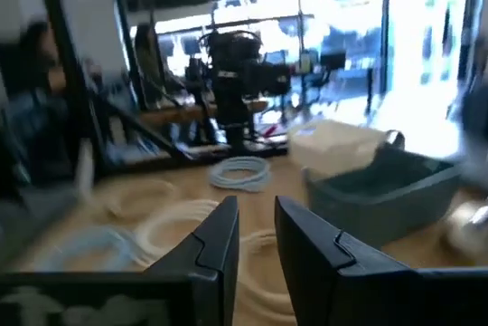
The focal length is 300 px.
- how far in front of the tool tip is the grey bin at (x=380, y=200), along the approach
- 21.7 cm along the approach axis.
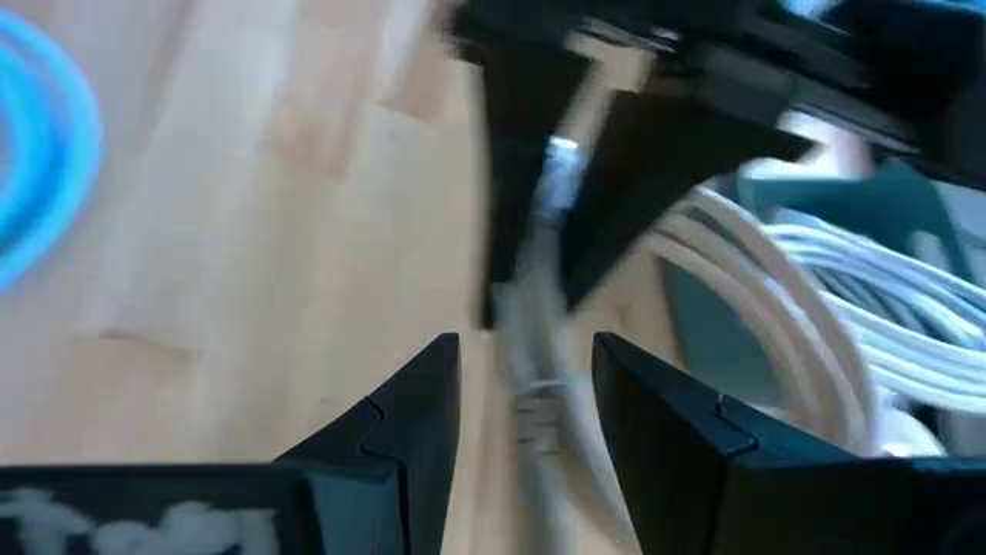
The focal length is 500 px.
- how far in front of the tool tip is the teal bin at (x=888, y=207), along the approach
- 24.4 cm along the approach axis.
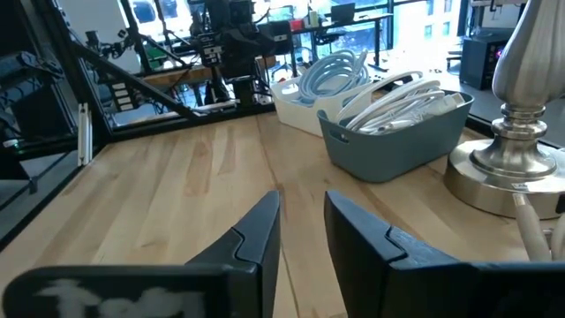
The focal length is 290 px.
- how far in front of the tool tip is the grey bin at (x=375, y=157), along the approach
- 24.2 cm along the approach axis.
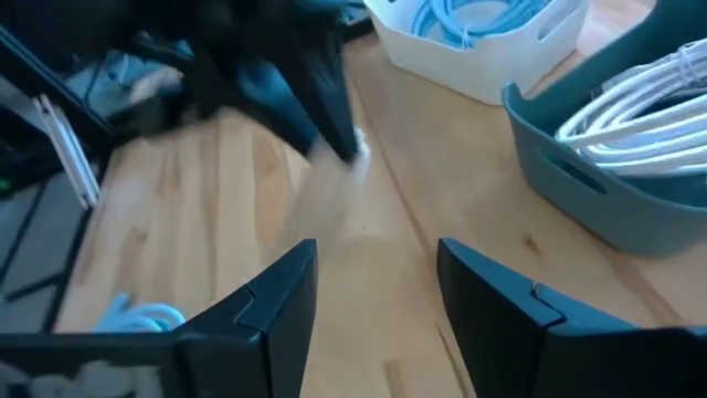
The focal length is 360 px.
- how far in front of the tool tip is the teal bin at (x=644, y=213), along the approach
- 7.6 cm along the approach axis.
